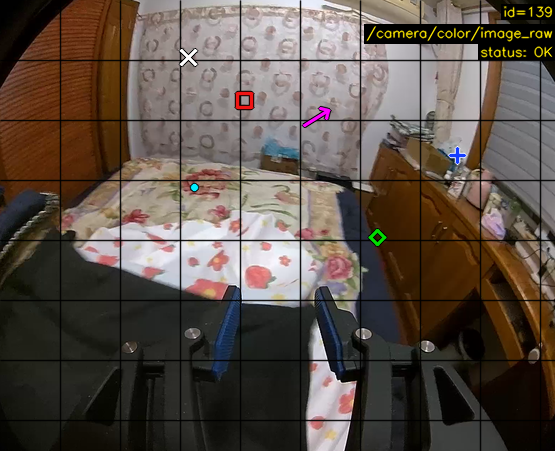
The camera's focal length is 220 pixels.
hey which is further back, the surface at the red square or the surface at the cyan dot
surface at the red square
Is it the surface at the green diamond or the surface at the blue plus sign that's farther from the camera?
surface at the green diamond
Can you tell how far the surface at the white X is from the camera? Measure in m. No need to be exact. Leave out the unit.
1.4
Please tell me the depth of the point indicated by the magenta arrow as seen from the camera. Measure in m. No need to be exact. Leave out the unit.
1.7
